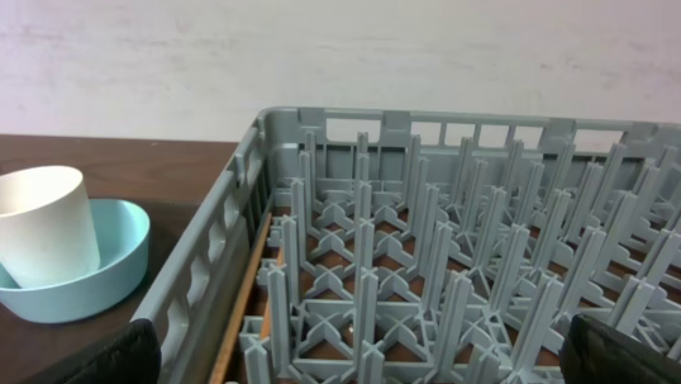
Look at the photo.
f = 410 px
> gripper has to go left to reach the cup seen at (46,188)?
Yes
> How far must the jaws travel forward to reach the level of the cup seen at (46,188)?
8.6 in
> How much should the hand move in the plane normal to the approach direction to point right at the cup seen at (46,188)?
Left by 9.5 in, down by 1.9 in
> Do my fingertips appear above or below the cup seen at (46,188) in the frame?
Below
